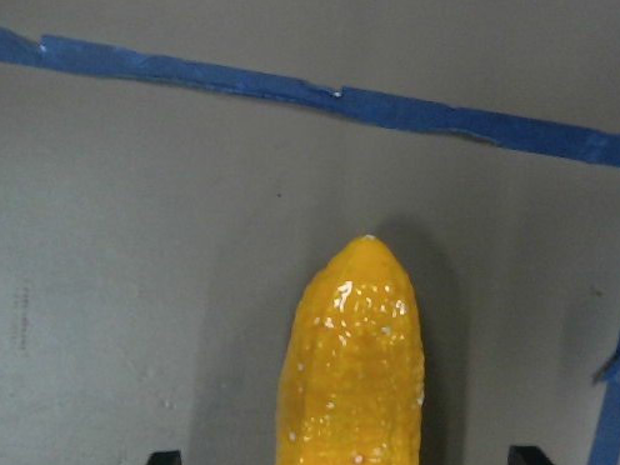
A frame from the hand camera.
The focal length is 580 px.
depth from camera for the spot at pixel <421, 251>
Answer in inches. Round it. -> 7 inches
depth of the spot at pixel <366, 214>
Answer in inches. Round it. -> 7 inches
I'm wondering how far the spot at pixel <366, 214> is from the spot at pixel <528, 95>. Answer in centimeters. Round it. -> 6 centimeters
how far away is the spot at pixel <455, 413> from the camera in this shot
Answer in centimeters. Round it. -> 18 centimeters
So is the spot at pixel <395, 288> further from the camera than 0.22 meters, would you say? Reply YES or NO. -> NO
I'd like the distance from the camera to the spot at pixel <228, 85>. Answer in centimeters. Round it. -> 17 centimeters
